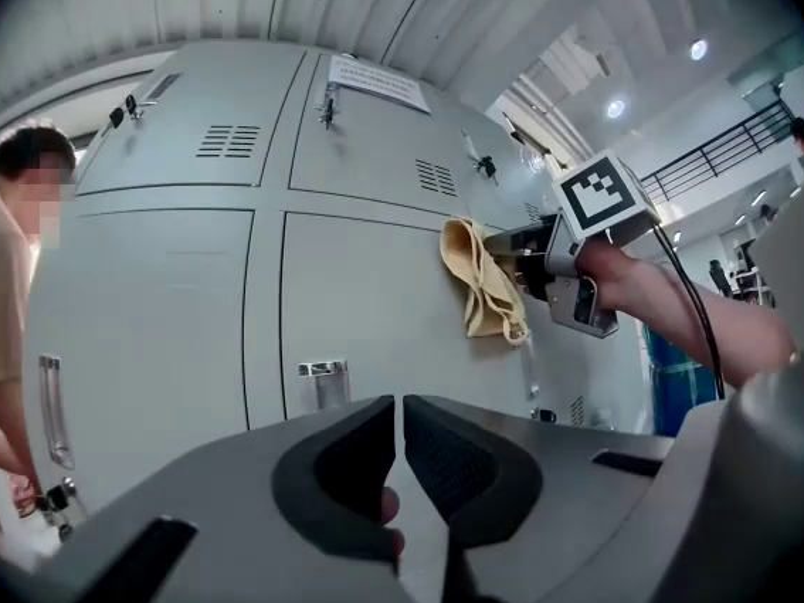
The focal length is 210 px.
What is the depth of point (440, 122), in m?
0.371
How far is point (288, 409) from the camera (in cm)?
15.0
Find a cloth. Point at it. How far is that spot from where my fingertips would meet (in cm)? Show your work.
Where the fingertips would meet: at (409, 391), depth ≈ 11.0 cm
Cloth: at (485, 280), depth ≈ 24.6 cm
Ahead = object depth - fingertip depth = 24.6 - 11.0 = 13.6 cm
Right of the fingertips ≈ 10.2 cm
Down from the fingertips ≈ -6.9 cm
Distance = √(ahead² + right² + down²) = √(13.6² + 10.2² + (-6.9)²) = 18.3 cm
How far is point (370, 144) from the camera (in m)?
0.266
